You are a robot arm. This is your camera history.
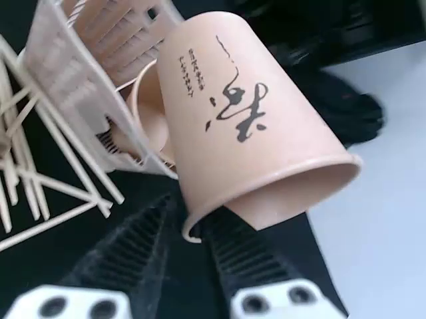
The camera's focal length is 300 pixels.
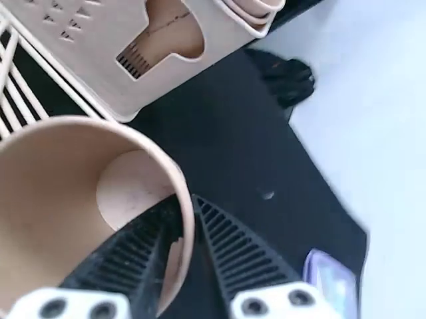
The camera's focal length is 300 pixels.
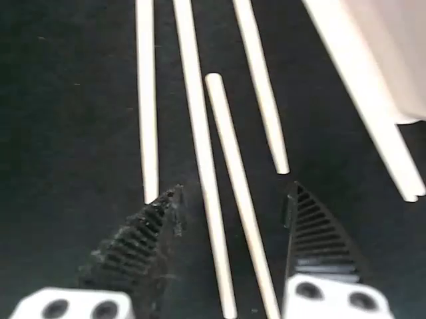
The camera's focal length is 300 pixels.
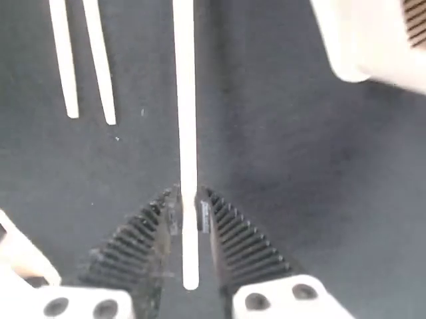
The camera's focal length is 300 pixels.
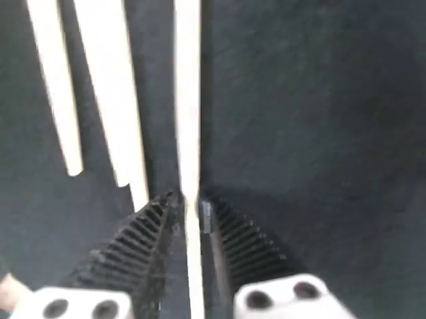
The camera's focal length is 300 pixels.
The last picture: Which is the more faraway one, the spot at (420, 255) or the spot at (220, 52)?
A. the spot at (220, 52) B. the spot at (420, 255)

B. the spot at (420, 255)

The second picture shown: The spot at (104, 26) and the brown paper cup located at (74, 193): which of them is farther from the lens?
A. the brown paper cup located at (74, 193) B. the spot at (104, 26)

B. the spot at (104, 26)

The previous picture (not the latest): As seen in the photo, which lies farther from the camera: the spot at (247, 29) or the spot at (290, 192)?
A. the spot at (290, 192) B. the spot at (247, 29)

A. the spot at (290, 192)

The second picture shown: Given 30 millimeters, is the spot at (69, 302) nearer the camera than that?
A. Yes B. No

B. No

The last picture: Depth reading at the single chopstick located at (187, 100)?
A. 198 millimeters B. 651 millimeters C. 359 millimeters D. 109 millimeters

D. 109 millimeters

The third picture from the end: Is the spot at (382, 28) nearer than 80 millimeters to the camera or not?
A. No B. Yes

A. No

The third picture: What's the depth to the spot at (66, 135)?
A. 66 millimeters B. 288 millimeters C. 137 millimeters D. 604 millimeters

C. 137 millimeters

